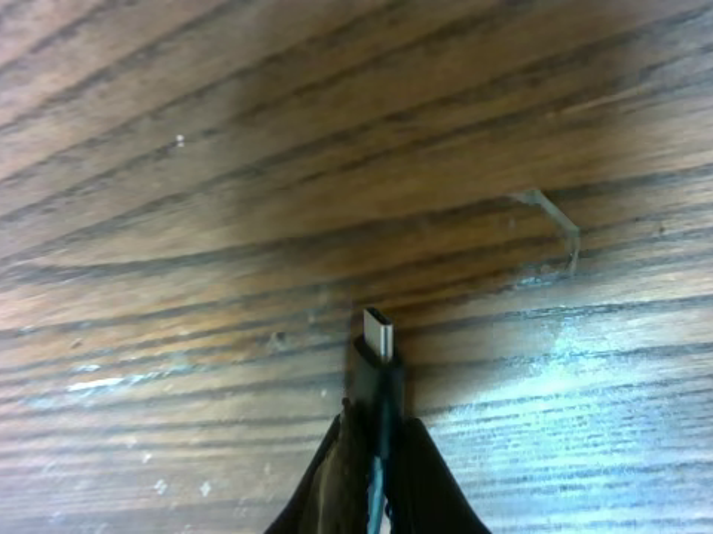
Pixel (97, 218) has a depth from the camera of 9.6 centimetres.
In this image, pixel (73, 272) is behind pixel (311, 22) by roughly 3.0 centimetres.
A straight line from pixel (311, 22) to pixel (97, 218) would be 5.6 centimetres long.
Pixel (278, 401) is at a depth of 10.7 centimetres.
In camera coordinates, pixel (600, 505) has a depth of 10.1 centimetres.
